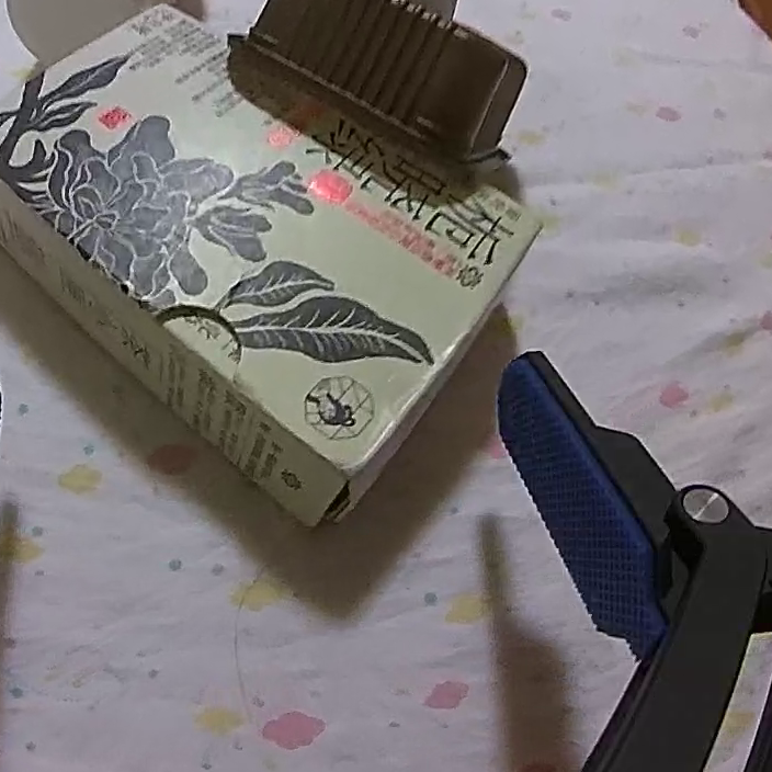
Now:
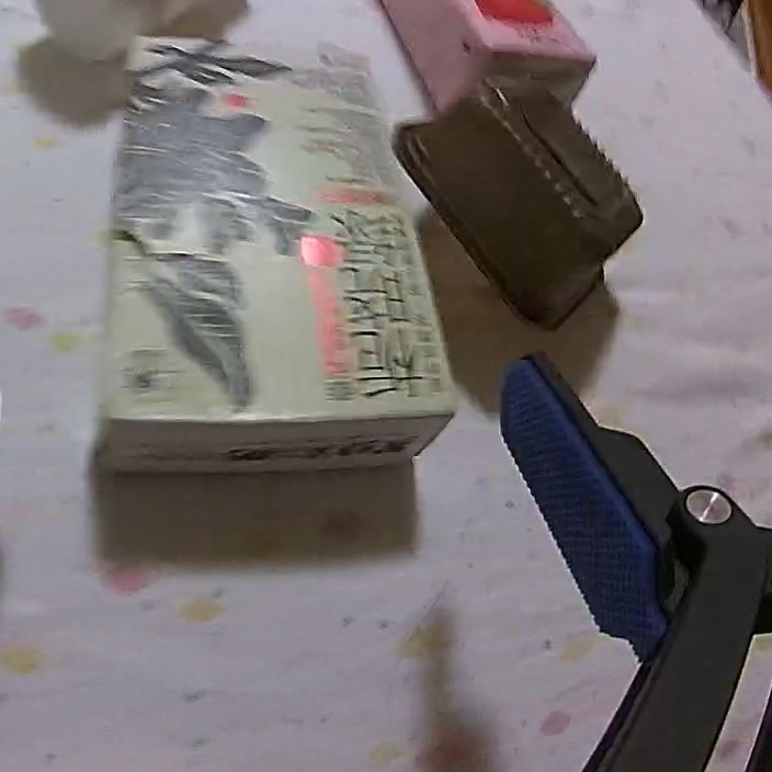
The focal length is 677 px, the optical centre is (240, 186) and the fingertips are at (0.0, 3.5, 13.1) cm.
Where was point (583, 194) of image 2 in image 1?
[427, 54]
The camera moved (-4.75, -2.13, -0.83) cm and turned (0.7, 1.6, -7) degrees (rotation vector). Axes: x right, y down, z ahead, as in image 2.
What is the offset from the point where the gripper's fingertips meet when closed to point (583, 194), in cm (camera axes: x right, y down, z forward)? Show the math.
Match in image 1: (427, 54)
Lens distortion: too large to triangulate
Depth ≈ 15.9 cm
Right of the camera ≈ 8.9 cm
Down from the camera ≈ 0.2 cm
Offset = (right, down, depth) − fingertips = (8.9, 0.2, 15.9) − (0.0, 3.5, 13.1) = (8.9, -3.3, 2.8) cm
Between the fingers? no
